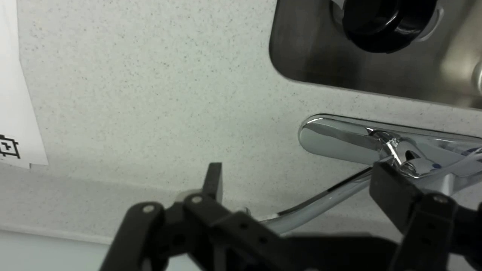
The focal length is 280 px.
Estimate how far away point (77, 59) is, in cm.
33.6
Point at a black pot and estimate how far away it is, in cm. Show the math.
Location: (384, 23)
Opposite edges: (343, 26), (426, 26)
Size in the image = 426 - 343 = 83 px
Real size ≈ 10.7 cm
Depth = focal length · real size / size in the image = 280 · 10.7 / 83 = 36.1 cm
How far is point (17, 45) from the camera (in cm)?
33.1
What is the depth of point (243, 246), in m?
0.083
